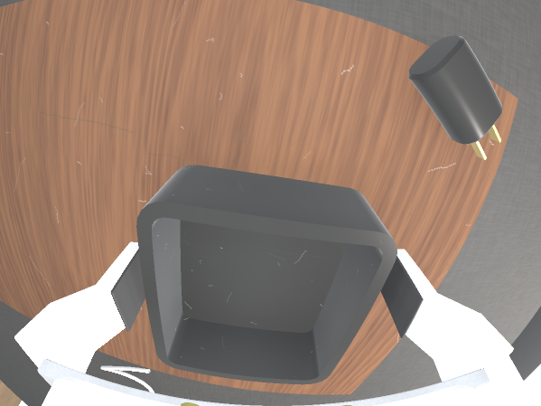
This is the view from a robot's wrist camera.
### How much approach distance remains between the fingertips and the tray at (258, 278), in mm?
18 mm.

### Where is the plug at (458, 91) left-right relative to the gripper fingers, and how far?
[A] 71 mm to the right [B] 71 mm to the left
A

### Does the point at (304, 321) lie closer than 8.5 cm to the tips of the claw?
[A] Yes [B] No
A

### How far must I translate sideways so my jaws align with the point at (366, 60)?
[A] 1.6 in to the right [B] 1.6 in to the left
A

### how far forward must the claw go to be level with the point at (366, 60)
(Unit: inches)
0.8 in.

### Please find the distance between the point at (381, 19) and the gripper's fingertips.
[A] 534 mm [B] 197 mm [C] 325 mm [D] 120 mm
D

